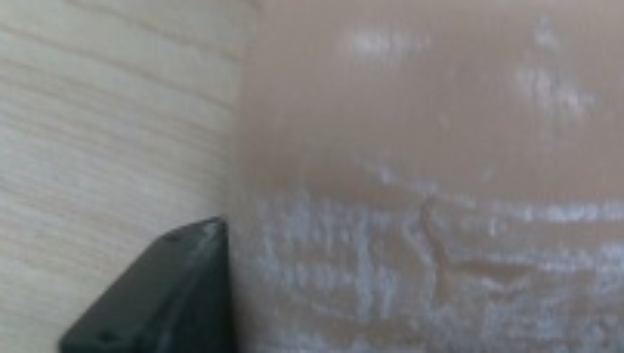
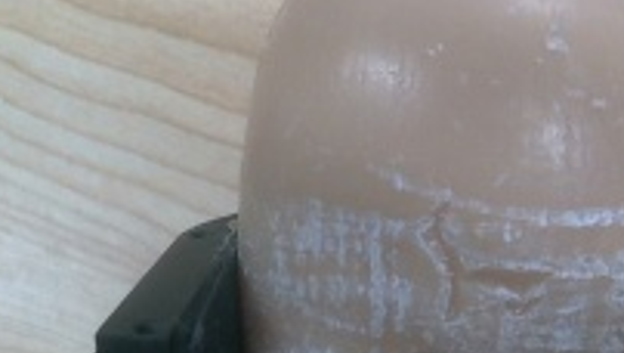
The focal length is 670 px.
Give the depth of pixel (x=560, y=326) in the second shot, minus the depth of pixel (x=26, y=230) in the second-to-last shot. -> -46 millimetres
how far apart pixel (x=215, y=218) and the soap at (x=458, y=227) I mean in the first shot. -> 49 millimetres
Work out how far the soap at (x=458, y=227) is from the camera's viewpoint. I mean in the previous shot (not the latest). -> 68 millimetres
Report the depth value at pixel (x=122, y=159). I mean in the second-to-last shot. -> 108 millimetres
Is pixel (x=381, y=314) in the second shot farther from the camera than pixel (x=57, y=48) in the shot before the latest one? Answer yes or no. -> no
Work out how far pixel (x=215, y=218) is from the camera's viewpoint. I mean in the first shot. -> 107 millimetres
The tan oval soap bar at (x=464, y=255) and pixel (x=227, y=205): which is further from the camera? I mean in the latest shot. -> pixel (x=227, y=205)
